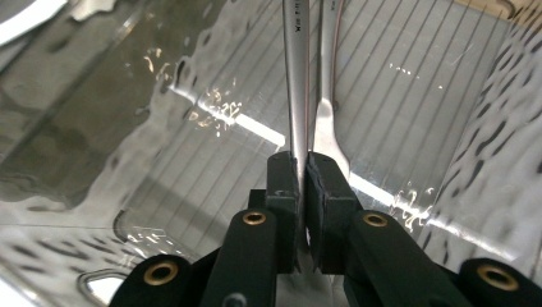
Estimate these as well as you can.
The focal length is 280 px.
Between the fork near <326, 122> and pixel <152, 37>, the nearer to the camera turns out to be pixel <152, 37>.
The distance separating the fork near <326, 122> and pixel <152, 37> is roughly 4.0in.
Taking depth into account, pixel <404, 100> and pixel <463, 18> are 2.9in apart.
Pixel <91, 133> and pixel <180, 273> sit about 3.5in from each other.
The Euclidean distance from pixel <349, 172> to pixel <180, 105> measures 4.1in.
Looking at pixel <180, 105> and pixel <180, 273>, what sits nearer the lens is pixel <180, 273>.
